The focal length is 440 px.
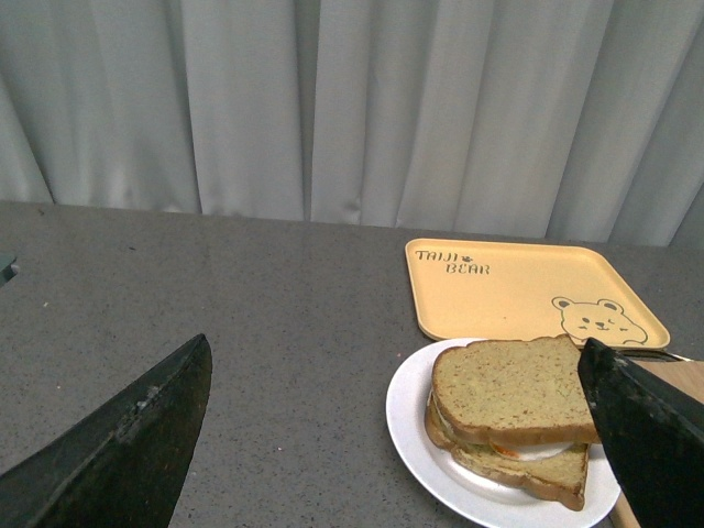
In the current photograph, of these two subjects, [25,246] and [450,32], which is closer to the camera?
[450,32]

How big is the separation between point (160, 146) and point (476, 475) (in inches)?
25.14

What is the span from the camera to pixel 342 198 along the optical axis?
2.346 ft

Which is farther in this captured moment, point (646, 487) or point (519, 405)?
point (519, 405)

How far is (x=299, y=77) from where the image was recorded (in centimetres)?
63.0

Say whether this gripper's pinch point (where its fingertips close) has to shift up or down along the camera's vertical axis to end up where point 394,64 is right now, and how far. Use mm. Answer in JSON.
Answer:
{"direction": "up", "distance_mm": 303}

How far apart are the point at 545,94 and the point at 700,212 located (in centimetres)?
36.0

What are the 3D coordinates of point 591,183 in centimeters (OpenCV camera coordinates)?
(38.6, -14.1, 70.3)

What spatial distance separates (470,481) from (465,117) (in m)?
0.481

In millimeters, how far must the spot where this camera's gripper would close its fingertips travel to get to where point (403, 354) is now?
403

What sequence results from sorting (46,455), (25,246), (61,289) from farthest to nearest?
(25,246), (61,289), (46,455)

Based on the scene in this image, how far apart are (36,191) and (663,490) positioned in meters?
0.908

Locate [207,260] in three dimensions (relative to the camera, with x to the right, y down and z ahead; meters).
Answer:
(-0.208, -0.015, 0.635)

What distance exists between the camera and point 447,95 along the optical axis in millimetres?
610

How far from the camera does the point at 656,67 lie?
59.7cm

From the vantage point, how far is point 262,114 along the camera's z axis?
647 mm

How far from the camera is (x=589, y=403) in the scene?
0.097 metres

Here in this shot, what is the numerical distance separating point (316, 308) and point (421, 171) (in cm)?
28.1

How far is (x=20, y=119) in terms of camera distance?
0.682 metres

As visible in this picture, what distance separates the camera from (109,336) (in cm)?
49.4

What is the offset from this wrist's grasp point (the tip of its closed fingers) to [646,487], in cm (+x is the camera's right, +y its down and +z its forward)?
(4.4, 2.1, -2.2)

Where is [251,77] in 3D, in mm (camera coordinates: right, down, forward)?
(-141, -272, 616)

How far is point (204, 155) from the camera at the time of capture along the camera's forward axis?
0.693 m

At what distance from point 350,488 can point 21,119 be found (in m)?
0.738

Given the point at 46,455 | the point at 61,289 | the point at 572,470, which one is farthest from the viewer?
the point at 61,289

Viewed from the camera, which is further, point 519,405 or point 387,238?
point 387,238

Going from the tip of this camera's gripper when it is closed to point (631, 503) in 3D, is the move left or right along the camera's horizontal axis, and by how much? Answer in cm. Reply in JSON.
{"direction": "right", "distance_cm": 4.3}
